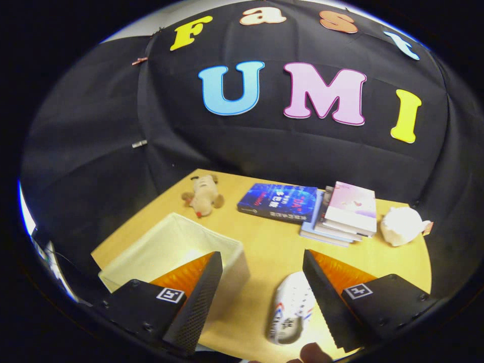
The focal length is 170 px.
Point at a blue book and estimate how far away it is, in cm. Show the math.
Pixel: (278, 201)
Edge pixels: (240, 200), (315, 206)
Size in pixels = √((315 - 240)² + (206 - 200)²) = 75 px
Actual size ≈ 25.6 cm
Depth = focal length × actual size / size in pixels = 170 × 25.6 / 75 = 58.0 cm
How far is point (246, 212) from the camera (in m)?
0.570
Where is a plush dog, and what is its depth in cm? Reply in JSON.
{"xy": [203, 195], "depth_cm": 58.2}
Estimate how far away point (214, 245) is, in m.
0.299
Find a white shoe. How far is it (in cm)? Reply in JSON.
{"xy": [291, 307], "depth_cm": 24.3}
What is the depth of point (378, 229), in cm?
45.8
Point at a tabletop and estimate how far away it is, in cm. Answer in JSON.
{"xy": [268, 242], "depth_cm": 45.5}
